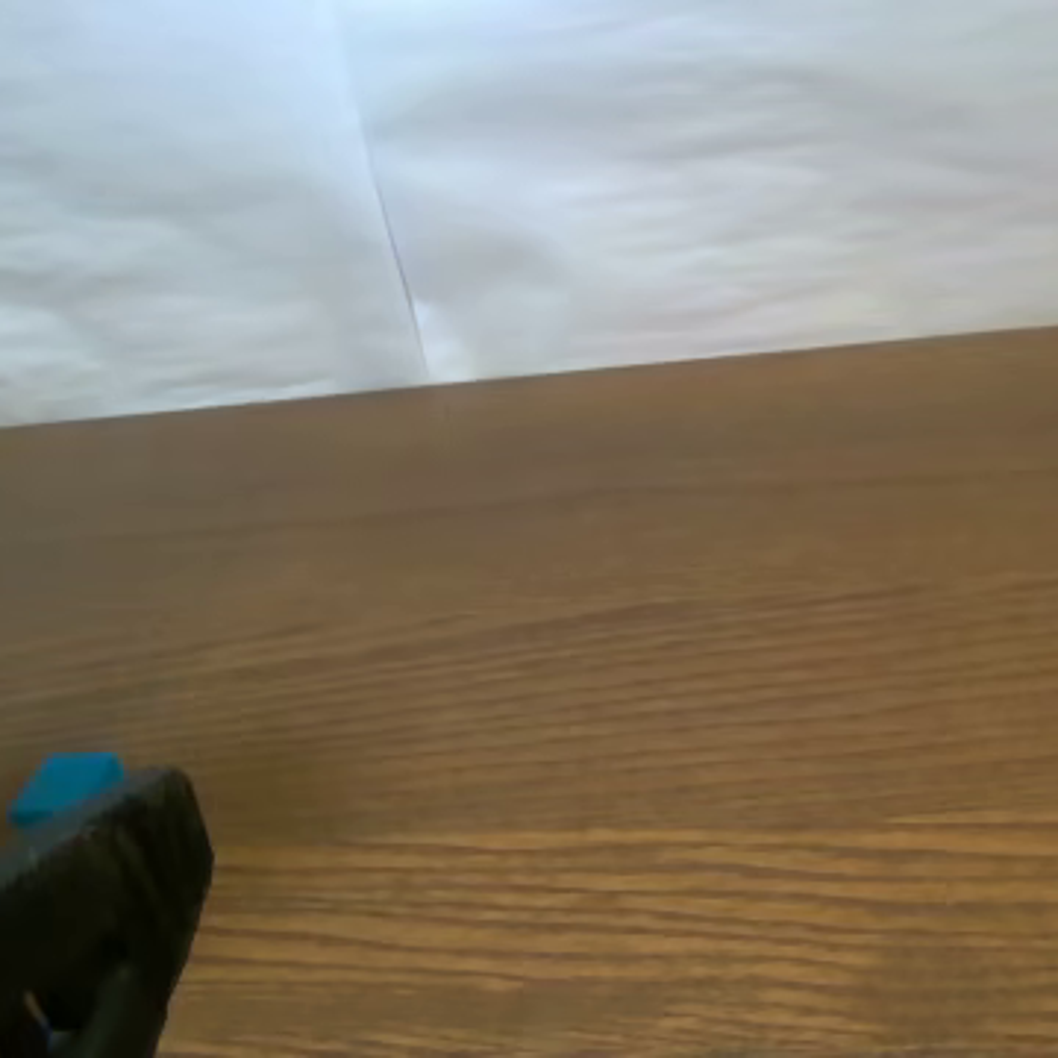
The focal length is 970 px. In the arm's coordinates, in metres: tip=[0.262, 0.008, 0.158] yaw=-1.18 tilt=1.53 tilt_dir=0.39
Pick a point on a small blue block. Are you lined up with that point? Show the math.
Small blue block: at (80, 765)
Going straight down, the gripper lands: below the picture
Error right in the picture ≈ -0.230 m
Error up in the picture ≈ 0.179 m
Picture right, in the arm's axes = (cos(yaw), sin(yaw)) = (cos(-1.18), sin(-1.18)) = (0.381, -0.925)
Picture up, in the arm's axes = (-sin(yaw), cos(yaw)) = (0.925, 0.381)
Move = error right · picture right + error up · picture up = -0.230 · (0.381, -0.925) + 0.179 · (0.925, 0.381) = (0.078, 0.281) m
Goal = tip + move = (0.262, 0.008) + (0.078, 0.281) = (0.340, 0.289) m
Length of the move = √(0.078² + 0.281²) = 0.292 m
Lined up (within 0.02 m)? 0.292 ≥ 0.02, so no
